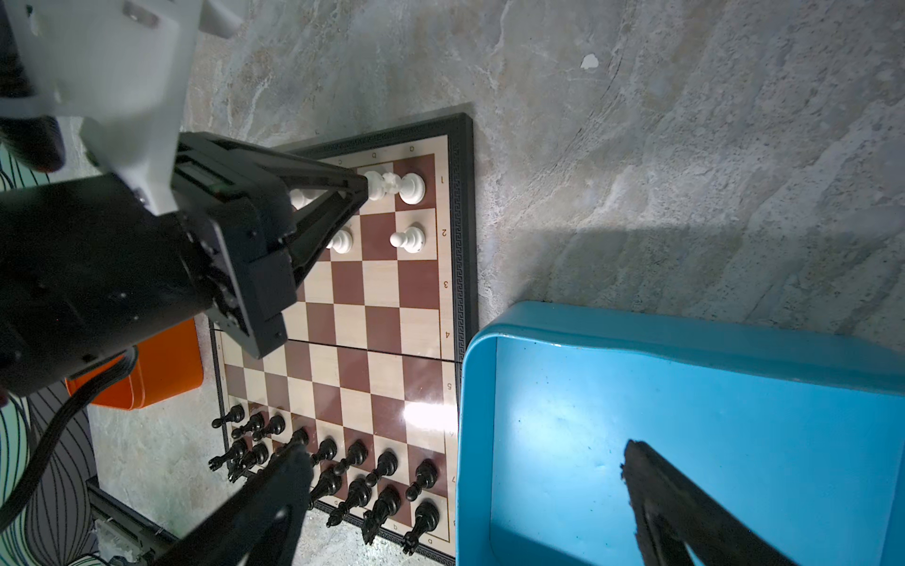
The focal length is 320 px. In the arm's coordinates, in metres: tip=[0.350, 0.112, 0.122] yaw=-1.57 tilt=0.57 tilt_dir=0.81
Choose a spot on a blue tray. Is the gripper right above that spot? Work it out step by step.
Blue tray: pixel (576, 380)
Spot straight below the gripper: (539, 351)
Gap right in the picture: about 0.022 m
Gap up in the picture: about -0.014 m
Picture right, in the arm's axes = (cos(yaw), sin(yaw)) = (cos(-1.57), sin(-1.57)) = (0.001, -1.000)
Picture up, in the arm's axes = (-sin(yaw), cos(yaw)) = (1.000, 0.001)
Move = gap right * picture right + gap up * picture up = 0.022 * (0.001, -1.000) + (-0.014) * (1.000, 0.001) = (-0.014, -0.022) m
New position = tip + move = (0.350, 0.112) + (-0.014, -0.022) = (0.336, 0.090) m
Distance to move = sqrt((-0.014)^2 + (-0.022)^2) = 0.026 m
Lined up (within 0.02 m)? 0.026 >= 0.02, so no
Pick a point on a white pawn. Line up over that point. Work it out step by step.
White pawn: pixel (410, 240)
Spot straight below the gripper: (539, 351)
Gap right in the picture: about -0.077 m
Gap up in the picture: about 0.064 m
Picture right, in the arm's axes = (cos(yaw), sin(yaw)) = (cos(-1.57), sin(-1.57)) = (0.001, -1.000)
Picture up, in the arm's axes = (-sin(yaw), cos(yaw)) = (1.000, 0.001)
Move = gap right * picture right + gap up * picture up = -0.077 * (0.001, -1.000) + 0.064 * (1.000, 0.001) = (0.064, 0.077) m
New position = tip + move = (0.350, 0.112) + (0.064, 0.077) = (0.414, 0.189) m
Distance to move = sqrt(0.064^2 + 0.077^2) = 0.100 m
Lined up before moving (within 0.02 m)? 0.100 >= 0.02, so no
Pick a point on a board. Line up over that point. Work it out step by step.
Board: pixel (363, 378)
Spot straight below the gripper: (539, 351)
Gap right in the picture: about -0.131 m
Gap up in the picture: about -0.033 m
Picture right, in the arm's axes = (cos(yaw), sin(yaw)) = (cos(-1.57), sin(-1.57)) = (0.001, -1.000)
Picture up, in the arm's axes = (-sin(yaw), cos(yaw)) = (1.000, 0.001)
Move = gap right * picture right + gap up * picture up = -0.131 * (0.001, -1.000) + (-0.033) * (1.000, 0.001) = (-0.033, 0.131) m
New position = tip + move = (0.350, 0.112) + (-0.033, 0.131) = (0.317, 0.243) m
Distance to move = sqrt((-0.033)^2 + 0.131^2) = 0.135 m
Lined up before moving (within 0.02 m)? 0.135 >= 0.02, so no
